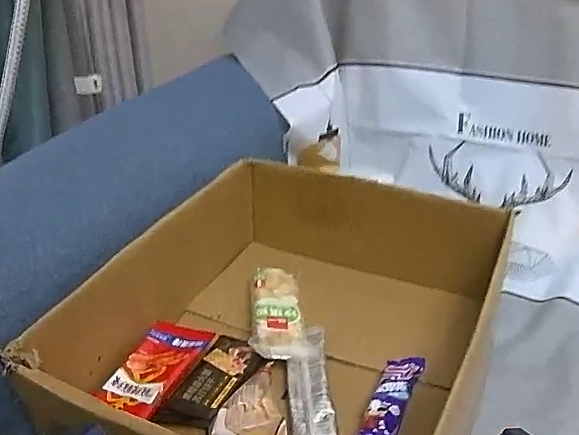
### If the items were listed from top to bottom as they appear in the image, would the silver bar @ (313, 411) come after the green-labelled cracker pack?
yes

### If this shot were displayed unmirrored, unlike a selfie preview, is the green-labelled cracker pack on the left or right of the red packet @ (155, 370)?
right

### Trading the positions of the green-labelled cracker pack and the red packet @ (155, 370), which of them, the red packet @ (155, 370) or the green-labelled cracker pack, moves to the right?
the red packet

